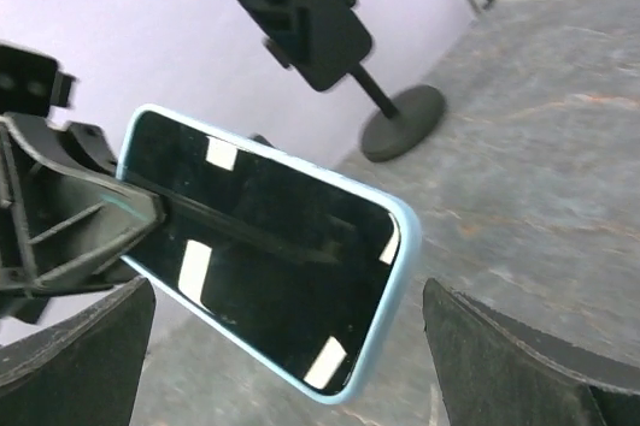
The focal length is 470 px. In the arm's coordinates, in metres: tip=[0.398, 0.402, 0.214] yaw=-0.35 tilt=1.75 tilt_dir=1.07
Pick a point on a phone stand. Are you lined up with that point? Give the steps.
Phone stand: pixel (299, 5)
Going straight down, the gripper lands at: (322, 318)
Gap right in the image ≈ 0.015 m (measured in the arm's xy plane; from this camera angle, the point appears left of the landing spot)
Gap up in the image ≈ 0.361 m
Image right, in the arm's axes = (cos(yaw), sin(yaw)) = (cos(-0.35), sin(-0.35)) = (0.939, -0.343)
Image up, in the arm's axes = (-sin(yaw), cos(yaw)) = (0.343, 0.939)
Move = gap right * image right + gap up * image up = 0.015 * (0.939, -0.343) + 0.361 * (0.343, 0.939) = (0.138, 0.334) m
New position = tip + move = (0.398, 0.402) + (0.138, 0.334) = (0.536, 0.736) m
Distance to move = sqrt(0.138^2 + 0.334^2) = 0.361 m
Lined up (within 0.02 m)? 0.361 >= 0.02, so no
